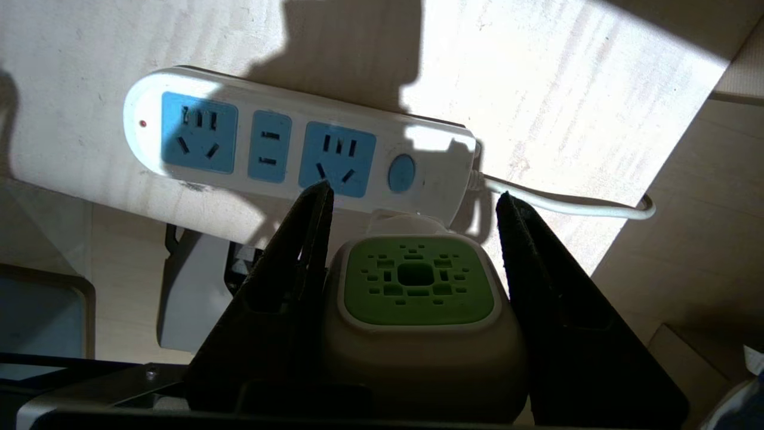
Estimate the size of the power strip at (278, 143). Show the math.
Physical size ≈ 16.7 cm
Endpoints: (123, 110), (467, 184)
Apparent size = √((467 - 123)² + (184 - 110)²) = 352 px
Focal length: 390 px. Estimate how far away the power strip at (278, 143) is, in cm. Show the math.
Distance = focal length × physical size / apparent size = 390 × 16.7 / 352 = 18.5 cm
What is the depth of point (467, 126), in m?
0.216
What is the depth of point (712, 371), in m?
1.097
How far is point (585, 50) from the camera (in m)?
0.204
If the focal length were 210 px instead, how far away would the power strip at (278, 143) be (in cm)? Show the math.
Distance = focal length × physical size / apparent size = 210 × 16.7 / 352 = 10.0 cm
